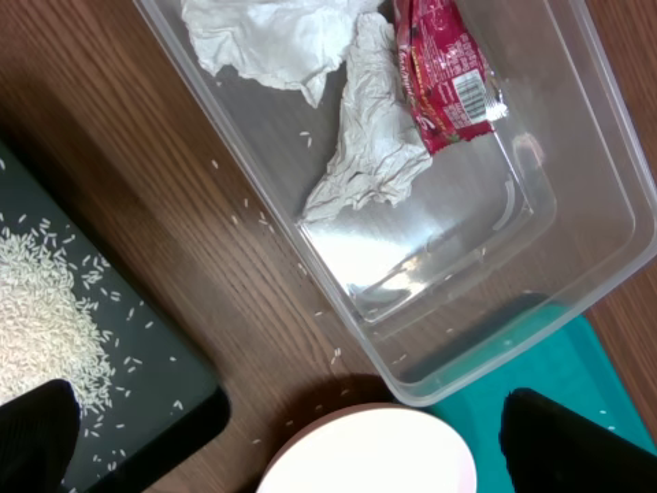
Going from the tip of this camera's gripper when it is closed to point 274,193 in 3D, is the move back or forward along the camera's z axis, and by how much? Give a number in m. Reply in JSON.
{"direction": "forward", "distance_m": 0.215}

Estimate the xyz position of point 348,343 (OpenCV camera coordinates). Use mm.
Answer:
(15, 76, 353)

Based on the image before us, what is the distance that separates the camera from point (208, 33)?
0.865 feet

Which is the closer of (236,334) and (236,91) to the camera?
(236,91)

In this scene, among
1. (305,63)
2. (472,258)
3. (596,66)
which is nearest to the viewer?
(596,66)

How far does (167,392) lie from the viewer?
32.5cm

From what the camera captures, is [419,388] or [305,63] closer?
[419,388]

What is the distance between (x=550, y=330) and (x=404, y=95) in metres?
0.165

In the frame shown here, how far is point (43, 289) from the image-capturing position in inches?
11.45

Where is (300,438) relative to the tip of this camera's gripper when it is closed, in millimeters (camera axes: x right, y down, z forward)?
(-12, 108, 233)

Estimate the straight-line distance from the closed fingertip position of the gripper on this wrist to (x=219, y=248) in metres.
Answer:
0.235

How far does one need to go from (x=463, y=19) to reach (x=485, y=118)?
0.064 metres

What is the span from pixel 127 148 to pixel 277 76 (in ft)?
0.367

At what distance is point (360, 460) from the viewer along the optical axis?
14.58 inches

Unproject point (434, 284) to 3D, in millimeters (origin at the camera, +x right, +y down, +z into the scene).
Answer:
(82, 30, 358)

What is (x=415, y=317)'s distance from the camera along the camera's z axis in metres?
0.361

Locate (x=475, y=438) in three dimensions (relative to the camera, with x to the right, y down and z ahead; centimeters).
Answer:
(12.6, 16.6, 39.3)

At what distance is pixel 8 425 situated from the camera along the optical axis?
6.9 cm

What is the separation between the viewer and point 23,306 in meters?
0.289

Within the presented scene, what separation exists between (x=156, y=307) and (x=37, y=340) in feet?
0.279

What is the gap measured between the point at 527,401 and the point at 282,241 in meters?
0.250

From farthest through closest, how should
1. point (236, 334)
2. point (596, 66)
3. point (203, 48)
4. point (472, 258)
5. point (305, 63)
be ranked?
point (472, 258), point (236, 334), point (305, 63), point (203, 48), point (596, 66)

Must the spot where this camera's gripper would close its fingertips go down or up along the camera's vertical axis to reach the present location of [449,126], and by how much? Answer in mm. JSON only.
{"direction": "up", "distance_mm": 110}

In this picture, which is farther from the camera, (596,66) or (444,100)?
(444,100)

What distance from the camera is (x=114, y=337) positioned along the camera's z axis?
0.308 metres

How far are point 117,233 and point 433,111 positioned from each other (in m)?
0.227

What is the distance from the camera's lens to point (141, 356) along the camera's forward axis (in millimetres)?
315
